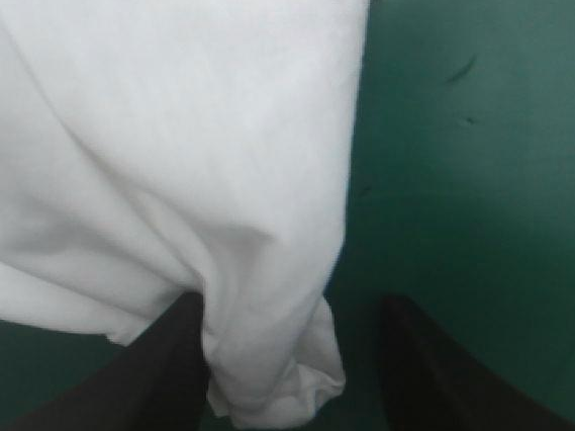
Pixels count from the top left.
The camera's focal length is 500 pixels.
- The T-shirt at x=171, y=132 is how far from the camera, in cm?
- About 9.7 centimeters from the camera.
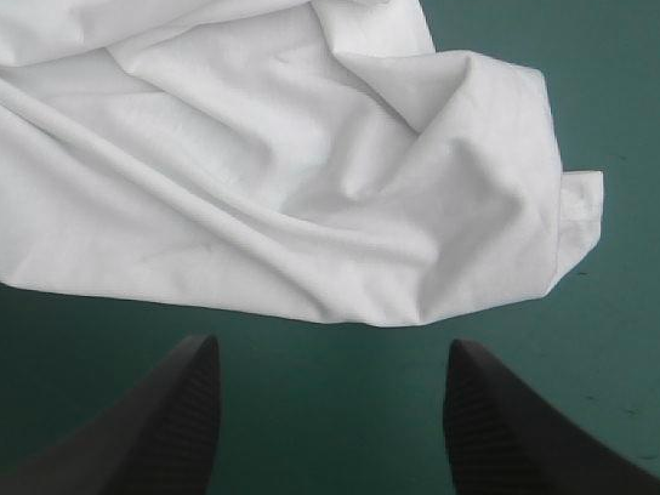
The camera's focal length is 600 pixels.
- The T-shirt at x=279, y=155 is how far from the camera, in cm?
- About 27.3 centimeters from the camera.
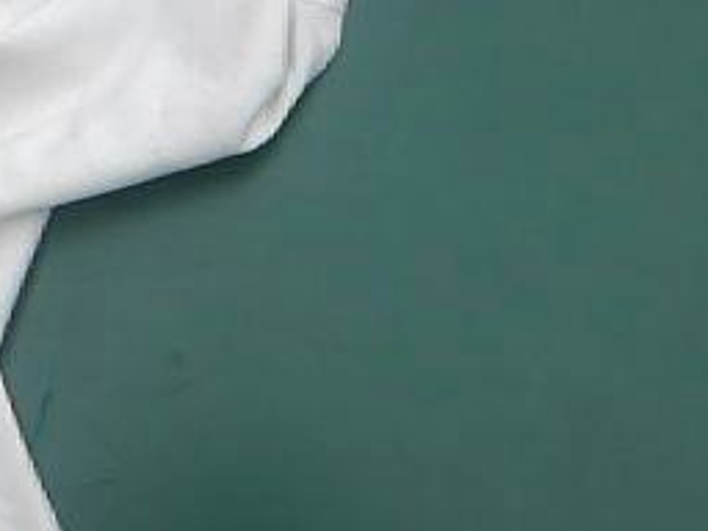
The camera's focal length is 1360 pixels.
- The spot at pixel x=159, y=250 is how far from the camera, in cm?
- About 36.8 centimeters from the camera.
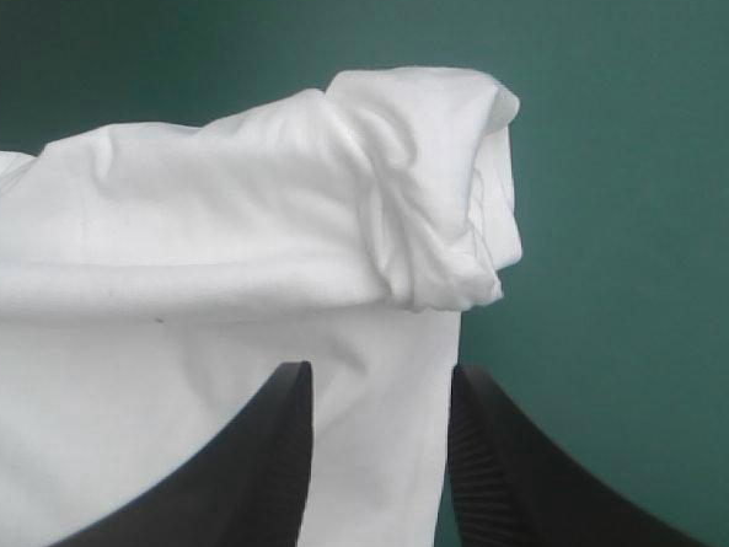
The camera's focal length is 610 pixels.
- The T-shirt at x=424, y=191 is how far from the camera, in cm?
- About 15.8 centimeters from the camera.
